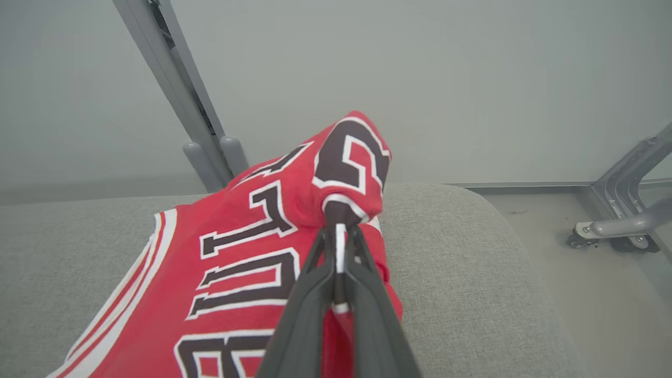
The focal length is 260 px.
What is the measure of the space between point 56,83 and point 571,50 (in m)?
0.897

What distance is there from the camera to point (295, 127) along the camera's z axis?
20.81 inches

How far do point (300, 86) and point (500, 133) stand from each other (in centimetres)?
43.1

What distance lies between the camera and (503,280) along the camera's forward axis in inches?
7.97

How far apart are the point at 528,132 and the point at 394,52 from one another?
35.8 cm

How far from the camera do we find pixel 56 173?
0.580 meters

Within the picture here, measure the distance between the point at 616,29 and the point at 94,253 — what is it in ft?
2.618

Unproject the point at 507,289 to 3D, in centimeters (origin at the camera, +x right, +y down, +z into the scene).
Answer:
(13.3, 6.2, 19.8)

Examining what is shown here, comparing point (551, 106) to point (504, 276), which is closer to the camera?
point (504, 276)

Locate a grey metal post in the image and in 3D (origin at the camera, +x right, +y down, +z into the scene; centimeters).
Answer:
[173,94], at (-29.5, -20.8, 46.2)

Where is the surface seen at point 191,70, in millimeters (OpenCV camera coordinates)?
(-247, -237, 434)

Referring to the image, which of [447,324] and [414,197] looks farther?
[414,197]

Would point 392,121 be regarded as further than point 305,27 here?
Yes

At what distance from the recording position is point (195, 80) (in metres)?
0.447

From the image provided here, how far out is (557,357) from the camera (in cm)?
16.6

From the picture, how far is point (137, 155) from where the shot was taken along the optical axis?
555 mm

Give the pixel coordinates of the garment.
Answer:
(247, 252)

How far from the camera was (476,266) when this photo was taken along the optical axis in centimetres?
21.3

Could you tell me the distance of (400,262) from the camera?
221 millimetres

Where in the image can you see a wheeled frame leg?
(619, 226)
